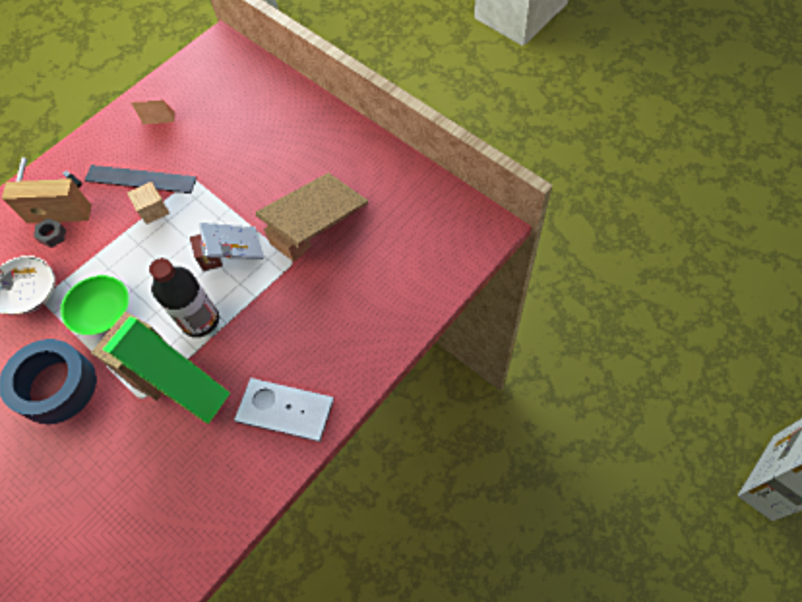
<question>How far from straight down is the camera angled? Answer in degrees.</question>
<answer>26 degrees.</answer>
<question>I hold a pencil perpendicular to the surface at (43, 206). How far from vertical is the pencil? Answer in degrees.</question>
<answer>89 degrees.</answer>
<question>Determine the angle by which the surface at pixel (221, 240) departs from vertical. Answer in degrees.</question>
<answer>54 degrees.</answer>
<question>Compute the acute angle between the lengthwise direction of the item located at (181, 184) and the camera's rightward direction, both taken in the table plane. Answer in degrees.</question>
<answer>9 degrees.</answer>
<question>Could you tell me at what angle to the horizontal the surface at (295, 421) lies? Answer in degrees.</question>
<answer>2 degrees.</answer>
